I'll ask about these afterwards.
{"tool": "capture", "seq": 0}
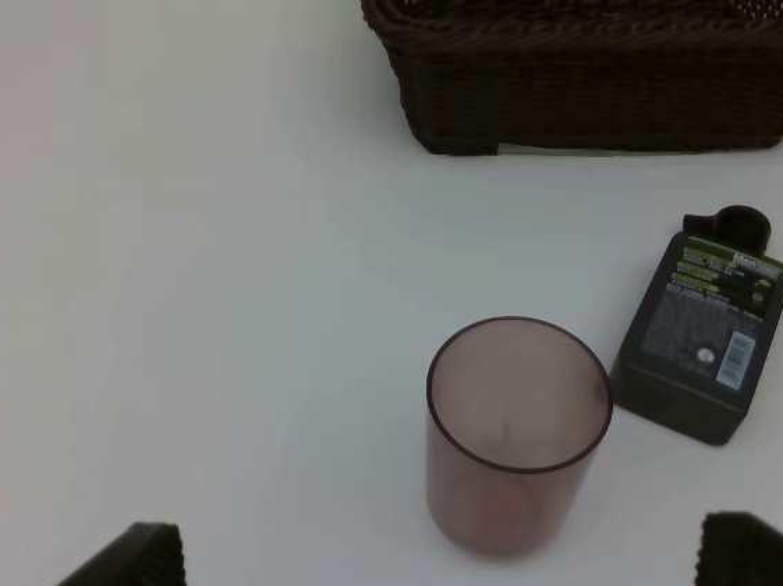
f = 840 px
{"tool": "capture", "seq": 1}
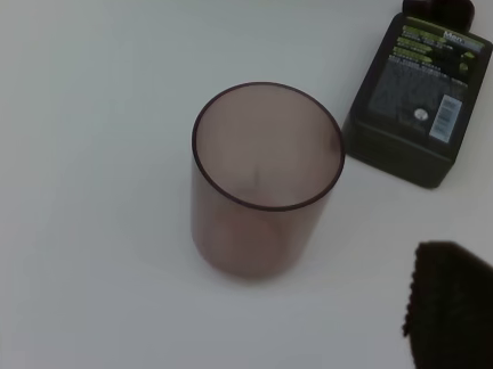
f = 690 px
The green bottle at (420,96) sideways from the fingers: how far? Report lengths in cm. right: 13.4
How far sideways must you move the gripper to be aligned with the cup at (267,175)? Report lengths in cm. right: 4.3
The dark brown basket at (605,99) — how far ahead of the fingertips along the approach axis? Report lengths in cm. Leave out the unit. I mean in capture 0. 37.9
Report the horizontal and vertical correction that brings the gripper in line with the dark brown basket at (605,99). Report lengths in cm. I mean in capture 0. right: 10.2; up: 1.3
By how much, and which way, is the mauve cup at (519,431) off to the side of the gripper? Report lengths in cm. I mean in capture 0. right: 4.2
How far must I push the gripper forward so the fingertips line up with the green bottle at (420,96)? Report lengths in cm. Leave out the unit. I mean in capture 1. 26.2
